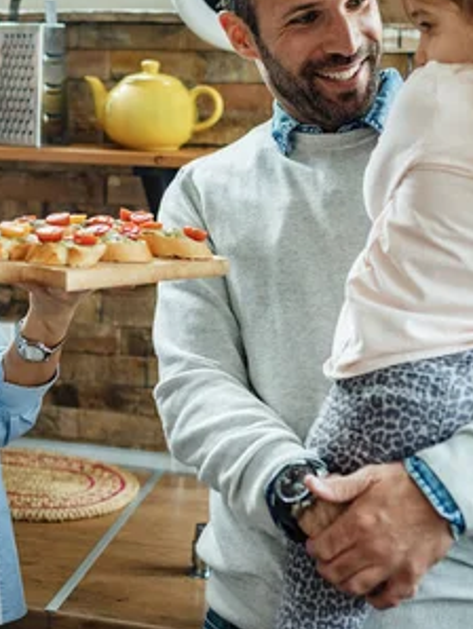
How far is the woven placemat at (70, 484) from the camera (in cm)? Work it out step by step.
Edges: (3, 485), (139, 486)
True size ≈ 25.4 cm
Size in the image = √((139 − 3)² + (486 − 485)²) = 136 px
Focal length ≈ 1180 px
Depth = focal length × true size / size in the image = 1180 × 25.4 / 136 = 220.4 cm
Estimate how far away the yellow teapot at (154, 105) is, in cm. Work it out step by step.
Edges: (93, 105), (224, 105)
True size ≈ 23.3 cm
Size in the image = 224 − 93 = 131 px
Depth = focal length × true size / size in the image = 1180 × 23.3 / 131 = 209.9 cm
